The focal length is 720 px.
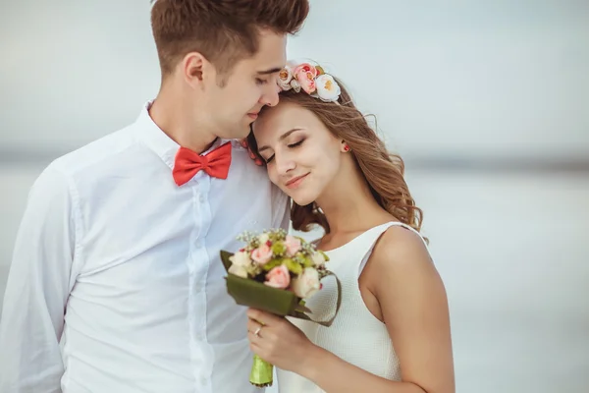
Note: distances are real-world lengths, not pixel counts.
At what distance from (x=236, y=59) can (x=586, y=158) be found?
12.2 feet

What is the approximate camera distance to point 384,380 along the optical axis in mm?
2088

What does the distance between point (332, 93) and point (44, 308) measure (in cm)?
114

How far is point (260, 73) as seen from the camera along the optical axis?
2.20 meters

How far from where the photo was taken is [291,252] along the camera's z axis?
187 centimetres

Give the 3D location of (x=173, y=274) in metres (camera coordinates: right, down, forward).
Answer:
(-0.38, 0.25, 2.25)

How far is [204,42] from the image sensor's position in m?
2.18

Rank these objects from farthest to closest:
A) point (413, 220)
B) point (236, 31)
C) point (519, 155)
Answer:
point (519, 155), point (413, 220), point (236, 31)

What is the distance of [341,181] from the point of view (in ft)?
7.89

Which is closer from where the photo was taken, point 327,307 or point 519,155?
point 327,307

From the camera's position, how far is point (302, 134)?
2297 mm

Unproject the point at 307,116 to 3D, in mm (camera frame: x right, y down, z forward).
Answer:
(43, -261, 2336)

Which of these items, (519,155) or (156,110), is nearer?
(156,110)

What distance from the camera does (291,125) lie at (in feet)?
7.57

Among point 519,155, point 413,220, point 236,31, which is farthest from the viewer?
point 519,155

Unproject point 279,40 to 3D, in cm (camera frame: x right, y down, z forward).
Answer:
(-5, -48, 220)

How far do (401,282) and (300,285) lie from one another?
16.0 inches

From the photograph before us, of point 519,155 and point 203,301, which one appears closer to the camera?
point 203,301

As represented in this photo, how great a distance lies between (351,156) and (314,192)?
0.74 ft

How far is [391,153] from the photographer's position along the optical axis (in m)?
2.59

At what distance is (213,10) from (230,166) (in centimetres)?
54

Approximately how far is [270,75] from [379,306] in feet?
2.60

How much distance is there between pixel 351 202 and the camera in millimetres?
2414
